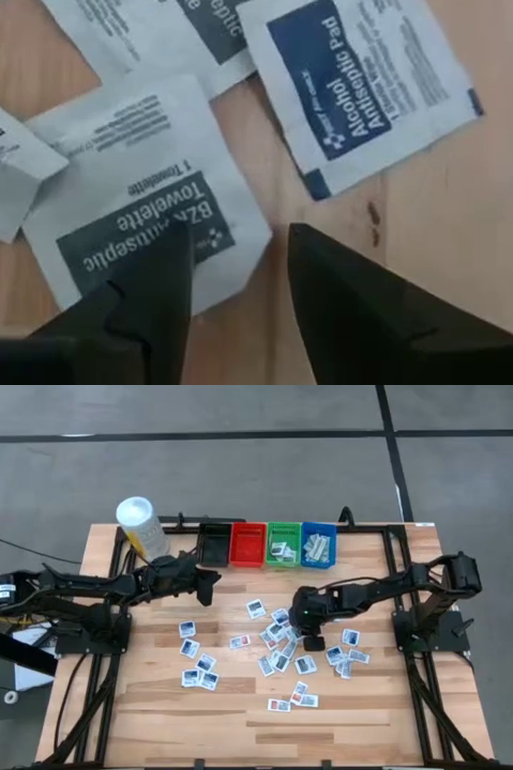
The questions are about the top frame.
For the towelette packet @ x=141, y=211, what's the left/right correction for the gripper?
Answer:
left 0.9 in
